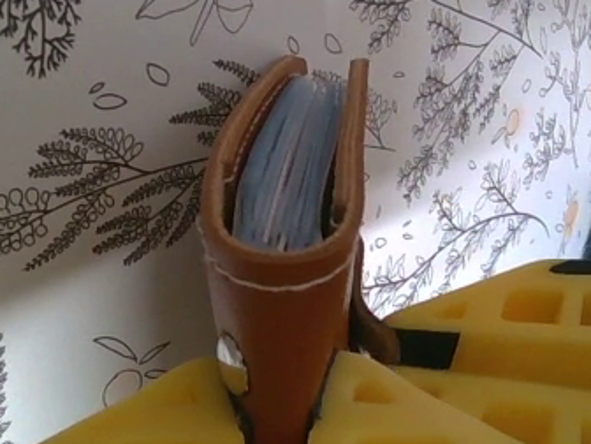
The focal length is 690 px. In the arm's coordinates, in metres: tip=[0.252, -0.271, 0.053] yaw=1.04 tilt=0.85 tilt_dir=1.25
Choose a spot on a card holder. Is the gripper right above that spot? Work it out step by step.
Card holder: pixel (282, 235)
Where the gripper would land: (106, 304)
Error right in the image ≈ -0.001 m
Error up in the image ≈ 0.025 m
Image right, in the arm's axes = (cos(yaw), sin(yaw)) = (cos(1.04), sin(1.04)) = (0.506, 0.862)
Image up, in the arm's axes = (-sin(yaw), cos(yaw)) = (-0.862, 0.506)
Move = error right × image right + error up × image up = -0.001 × (0.506, 0.862) + 0.025 × (-0.862, 0.506) = (-0.022, 0.012) m
Target = tip + move = (0.252, -0.271) + (-0.022, 0.012) = (0.230, -0.259) m
Length of the move = √((-0.022)² + 0.012²) = 0.025 m
Lined up (within 0.02 m)? 0.025 ≥ 0.02, so no
